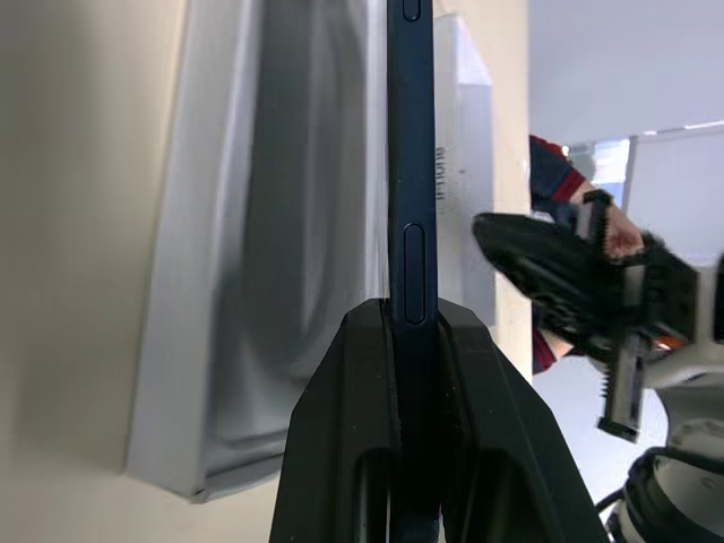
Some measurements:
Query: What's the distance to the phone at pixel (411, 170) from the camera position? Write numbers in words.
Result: eight centimetres
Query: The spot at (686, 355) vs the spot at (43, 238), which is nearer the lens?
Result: the spot at (43, 238)
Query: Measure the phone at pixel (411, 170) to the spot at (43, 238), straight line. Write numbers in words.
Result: seven centimetres
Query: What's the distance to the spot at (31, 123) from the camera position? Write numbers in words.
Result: eight centimetres
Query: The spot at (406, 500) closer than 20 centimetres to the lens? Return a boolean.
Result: true
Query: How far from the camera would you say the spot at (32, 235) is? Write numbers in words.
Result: eight centimetres
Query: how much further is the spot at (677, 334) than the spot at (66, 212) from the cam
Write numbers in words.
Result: ten centimetres
